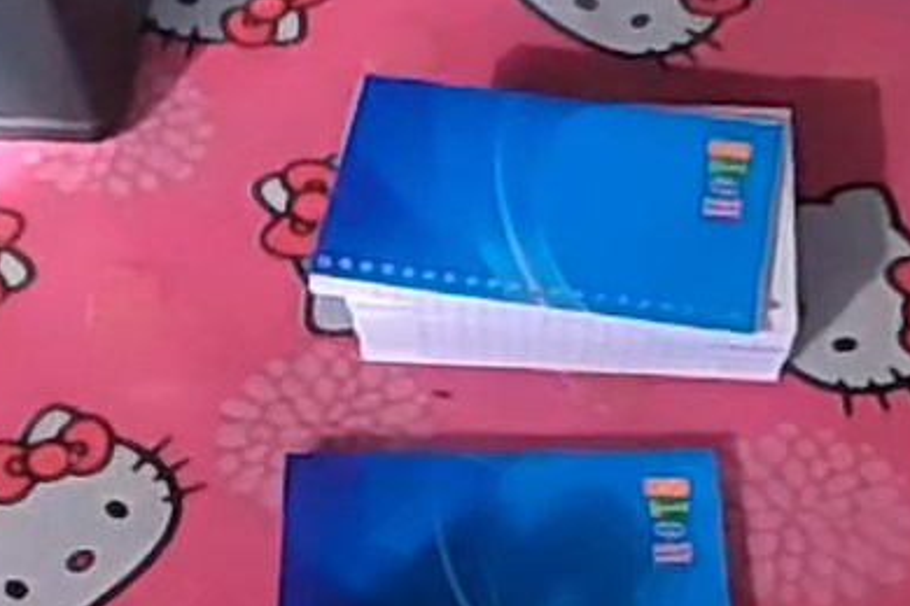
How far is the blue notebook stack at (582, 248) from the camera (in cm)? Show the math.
Edges: (321, 220), (795, 245)
True size ~ 14.7 cm
Apparent size = sqrt((795 - 321)**2 + (245 - 220)**2) = 475 px
Focal length ~ 1730 px
Distance from the camera = focal length * true size / apparent size = 1730 * 14.7 / 475 = 53.5 cm
